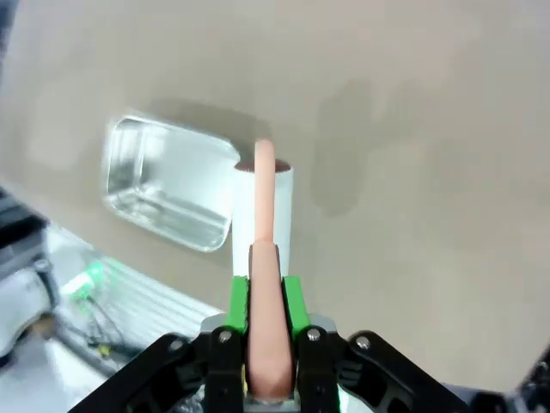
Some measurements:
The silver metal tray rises 5.5 cm from the table.
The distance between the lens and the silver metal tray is 40.2 cm.
